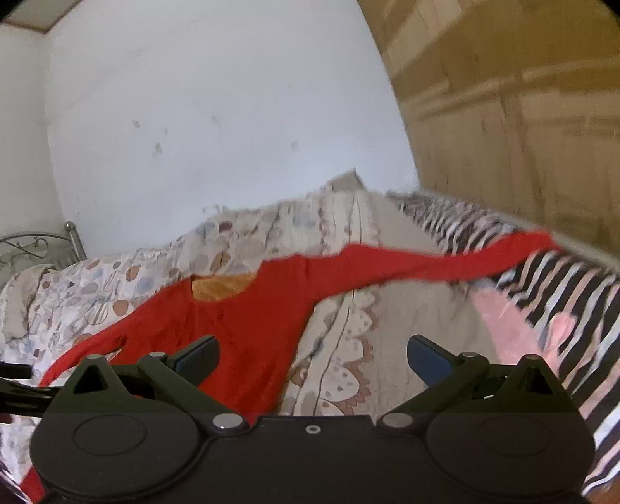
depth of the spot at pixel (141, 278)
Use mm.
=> Maybe 649 millimeters.
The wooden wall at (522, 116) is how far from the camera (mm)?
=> Depth: 476 millimeters.
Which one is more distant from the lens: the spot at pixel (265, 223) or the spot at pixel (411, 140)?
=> The spot at pixel (411, 140), it's more distant.
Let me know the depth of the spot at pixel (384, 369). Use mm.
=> The spot at pixel (384, 369) sits about 227 millimeters away.
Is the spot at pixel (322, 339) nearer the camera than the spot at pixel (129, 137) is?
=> yes
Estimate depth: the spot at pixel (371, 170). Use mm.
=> Maybe 1408 millimeters.
